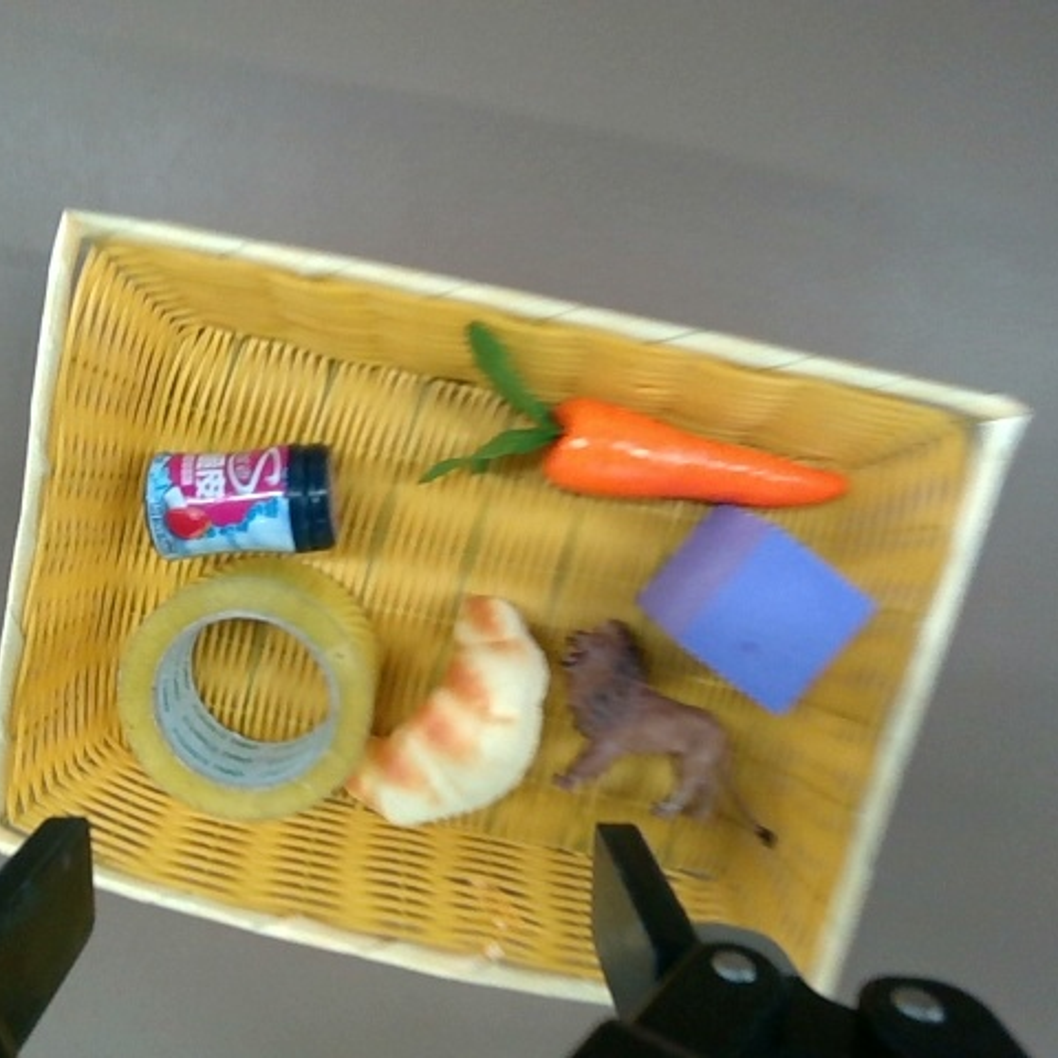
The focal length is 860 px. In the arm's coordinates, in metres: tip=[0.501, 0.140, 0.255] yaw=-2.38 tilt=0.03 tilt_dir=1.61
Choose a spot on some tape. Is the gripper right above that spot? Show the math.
Tape: at (232, 776)
Going straight down, the gripper lands at: (389, 583)
Offset right in the picture ≈ -0.071 m
Offset up in the picture ≈ -0.079 m
Picture right, in the arm's axes = (cos(yaw), sin(yaw)) = (cos(-2.38), sin(-2.38)) = (-0.724, -0.690)
Picture up, in the arm's axes = (-sin(yaw), cos(yaw)) = (0.690, -0.724)
Move = offset right × picture right + offset up × picture up = -0.071 × (-0.724, -0.690) + (-0.079) × (0.690, -0.724) = (-0.003, 0.106) m
Goal = tip + move = (0.501, 0.140) + (-0.003, 0.106) = (0.498, 0.246) m
Distance to move = √((-0.003)² + 0.106²) = 0.106 m
Lined up (within 0.02 m)? 0.106 ≥ 0.02, so no
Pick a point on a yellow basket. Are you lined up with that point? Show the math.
Yellow basket: at (188, 340)
Going straight down, the gripper lands at: (389, 583)
Offset right in the picture ≈ -0.090 m
Offset up in the picture ≈ 0.117 m
Picture right, in the arm's axes = (cos(yaw), sin(yaw)) = (cos(-2.38), sin(-2.38)) = (-0.724, -0.690)
Picture up, in the arm's axes = (-sin(yaw), cos(yaw)) = (0.690, -0.724)
Move = offset right × picture right + offset up × picture up = -0.090 × (-0.724, -0.690) + 0.117 × (0.690, -0.724) = (0.146, -0.023) m
Goal = tip + move = (0.501, 0.140) + (0.146, -0.023) = (0.647, 0.117) m
Distance to move = √(0.146² + (-0.023)²) = 0.148 m
Lined up (within 0.02 m)? 0.148 ≥ 0.02, so no
